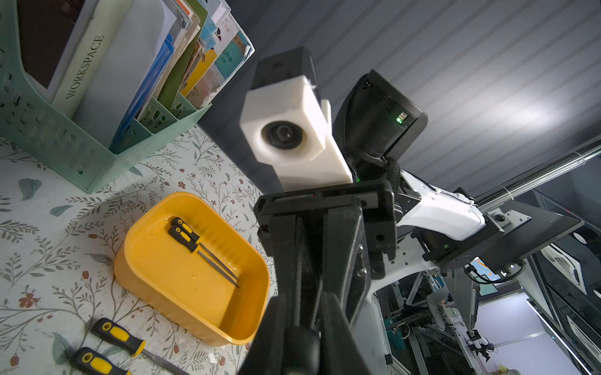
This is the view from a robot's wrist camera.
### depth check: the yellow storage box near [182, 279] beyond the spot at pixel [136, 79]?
Yes.

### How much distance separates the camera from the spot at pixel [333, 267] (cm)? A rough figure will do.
11

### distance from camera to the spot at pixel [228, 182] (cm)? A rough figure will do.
57

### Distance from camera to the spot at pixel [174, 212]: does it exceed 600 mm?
No.

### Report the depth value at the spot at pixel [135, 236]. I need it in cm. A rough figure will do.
31

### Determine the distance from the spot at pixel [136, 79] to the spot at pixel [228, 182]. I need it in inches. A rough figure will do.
13

